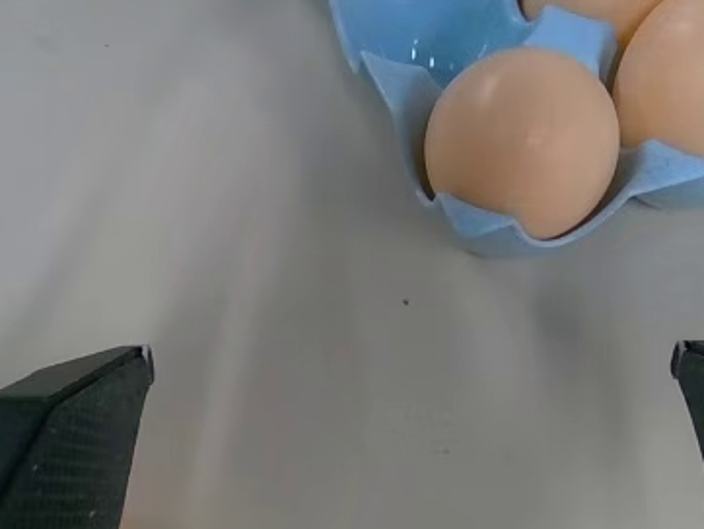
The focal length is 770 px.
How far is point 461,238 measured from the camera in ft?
0.598

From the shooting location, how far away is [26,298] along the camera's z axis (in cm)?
18.3

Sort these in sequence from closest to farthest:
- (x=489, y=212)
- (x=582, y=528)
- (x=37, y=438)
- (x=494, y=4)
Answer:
(x=37, y=438) < (x=582, y=528) < (x=489, y=212) < (x=494, y=4)

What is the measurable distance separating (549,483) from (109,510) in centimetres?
8.9

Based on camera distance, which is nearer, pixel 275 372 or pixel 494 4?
pixel 275 372

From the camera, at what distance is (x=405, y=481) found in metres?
0.148

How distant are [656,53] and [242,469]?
13.8 cm

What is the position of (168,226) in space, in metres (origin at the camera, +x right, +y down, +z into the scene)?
(-0.046, -0.009, 0.197)

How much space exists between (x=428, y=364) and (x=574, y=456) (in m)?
0.036

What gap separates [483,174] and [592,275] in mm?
36

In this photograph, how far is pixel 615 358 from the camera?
0.163m

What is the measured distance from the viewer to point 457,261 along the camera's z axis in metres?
0.184

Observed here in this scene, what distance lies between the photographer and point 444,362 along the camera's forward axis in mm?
165

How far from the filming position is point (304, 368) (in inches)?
6.56

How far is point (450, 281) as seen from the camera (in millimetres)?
180

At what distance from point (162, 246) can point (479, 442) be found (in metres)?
0.092

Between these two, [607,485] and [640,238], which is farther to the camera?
[640,238]

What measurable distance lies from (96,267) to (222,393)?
50 mm

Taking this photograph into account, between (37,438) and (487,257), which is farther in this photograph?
(487,257)

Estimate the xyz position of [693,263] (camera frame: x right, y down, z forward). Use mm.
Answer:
(80, 0, 178)

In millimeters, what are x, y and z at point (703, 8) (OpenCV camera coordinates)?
(86, -62, 188)

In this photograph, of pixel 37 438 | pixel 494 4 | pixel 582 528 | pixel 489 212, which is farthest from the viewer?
pixel 494 4

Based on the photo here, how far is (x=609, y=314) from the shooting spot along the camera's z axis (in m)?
0.171
